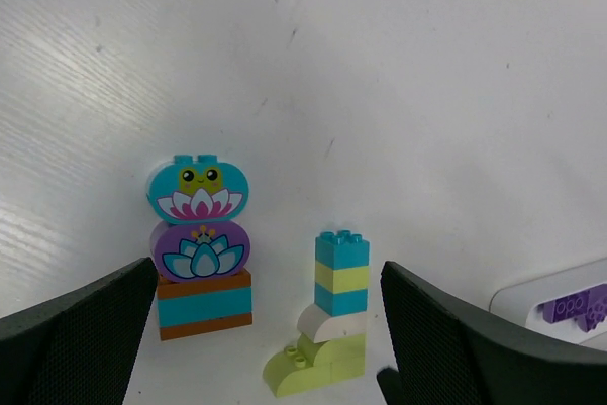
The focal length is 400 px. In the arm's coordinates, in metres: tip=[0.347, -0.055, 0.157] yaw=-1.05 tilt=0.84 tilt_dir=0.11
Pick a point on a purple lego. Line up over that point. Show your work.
Purple lego: pixel (572, 306)
Going straight down, the gripper lands at: (201, 225)
Gap right in the image ≈ 0.417 m
Gap up in the image ≈ -0.113 m
Image right, in the arm's axes = (cos(yaw), sin(yaw)) = (cos(-1.05), sin(-1.05)) = (0.498, -0.867)
Image up, in the arm's axes = (-sin(yaw), cos(yaw)) = (0.867, 0.498)
Move = gap right × image right + gap up × image up = 0.417 × (0.498, -0.867) + (-0.113) × (0.867, 0.498) = (0.110, -0.418) m
New position = tip + move = (0.347, -0.055) + (0.110, -0.418) = (0.457, -0.473) m
Distance to move = √(0.110² + (-0.418)²) = 0.432 m
Lined up already (within 0.02 m)? 0.432 ≥ 0.02, so no
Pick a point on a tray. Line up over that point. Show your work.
Tray: pixel (511, 300)
Going straight down, the gripper lands at: (201, 225)
Gap right in the image ≈ 0.319 m
Gap up in the image ≈ -0.094 m
Image right, in the arm's axes = (cos(yaw), sin(yaw)) = (cos(-1.05), sin(-1.05)) = (0.498, -0.867)
Image up, in the arm's axes = (-sin(yaw), cos(yaw)) = (0.867, 0.498)
Move = gap right × image right + gap up × image up = 0.319 × (0.498, -0.867) + (-0.094) × (0.867, 0.498) = (0.077, -0.323) m
New position = tip + move = (0.347, -0.055) + (0.077, -0.323) = (0.424, -0.378) m
Distance to move = √(0.077² + (-0.323)²) = 0.332 m
Lined up already (within 0.02 m)? 0.332 ≥ 0.02, so no
